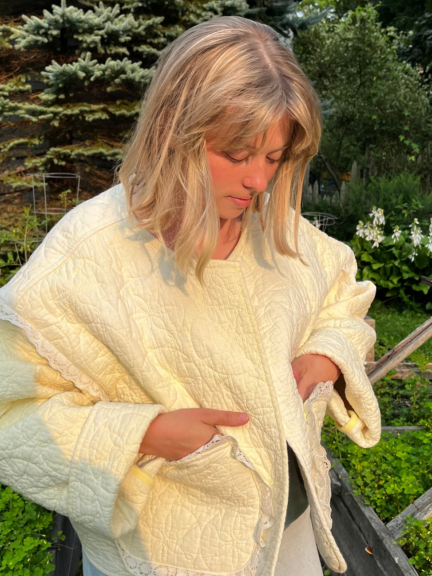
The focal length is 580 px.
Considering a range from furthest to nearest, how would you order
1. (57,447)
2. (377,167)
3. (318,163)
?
(318,163), (377,167), (57,447)

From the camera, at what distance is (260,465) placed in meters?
1.28

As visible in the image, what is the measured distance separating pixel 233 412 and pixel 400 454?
1972 millimetres

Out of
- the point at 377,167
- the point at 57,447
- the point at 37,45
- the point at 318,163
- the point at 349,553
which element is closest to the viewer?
the point at 57,447

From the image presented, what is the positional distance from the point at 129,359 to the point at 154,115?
1.63ft

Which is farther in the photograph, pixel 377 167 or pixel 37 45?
pixel 377 167

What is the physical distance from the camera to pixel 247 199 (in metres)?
1.25

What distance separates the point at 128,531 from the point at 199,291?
1.72 ft

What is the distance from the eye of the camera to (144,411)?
115 cm

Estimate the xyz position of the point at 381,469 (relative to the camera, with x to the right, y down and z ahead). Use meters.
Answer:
(0.81, 0.89, 2.89)

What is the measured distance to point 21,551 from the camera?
6.58ft

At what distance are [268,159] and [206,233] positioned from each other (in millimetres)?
216

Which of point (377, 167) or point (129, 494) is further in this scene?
point (377, 167)

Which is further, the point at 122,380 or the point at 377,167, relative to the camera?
the point at 377,167

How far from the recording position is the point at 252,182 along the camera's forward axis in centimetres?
120

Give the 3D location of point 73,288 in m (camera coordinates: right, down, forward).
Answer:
(-0.29, 0.00, 1.18)

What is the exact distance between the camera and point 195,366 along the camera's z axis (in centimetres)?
125

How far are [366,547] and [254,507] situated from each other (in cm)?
152

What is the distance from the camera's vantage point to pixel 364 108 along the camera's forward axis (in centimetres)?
1224

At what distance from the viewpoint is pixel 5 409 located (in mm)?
1226

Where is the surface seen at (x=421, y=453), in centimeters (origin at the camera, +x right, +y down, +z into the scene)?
(111, 89, 316)

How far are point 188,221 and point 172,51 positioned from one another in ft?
1.15

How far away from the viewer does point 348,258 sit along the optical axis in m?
1.69
